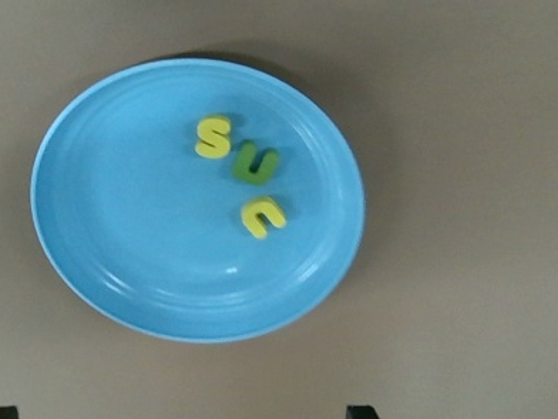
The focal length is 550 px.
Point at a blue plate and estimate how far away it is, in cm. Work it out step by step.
Location: (140, 227)
Edges: (32, 200), (365, 200)
Size in the image = 365 − 32 = 333 px
Actual size ≈ 19.4 cm
Distance from the camera = focal length × actual size / size in the image = 550 × 19.4 / 333 = 32.0 cm
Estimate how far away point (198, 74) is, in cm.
29.4
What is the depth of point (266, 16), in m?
0.288
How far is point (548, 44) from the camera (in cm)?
29.2
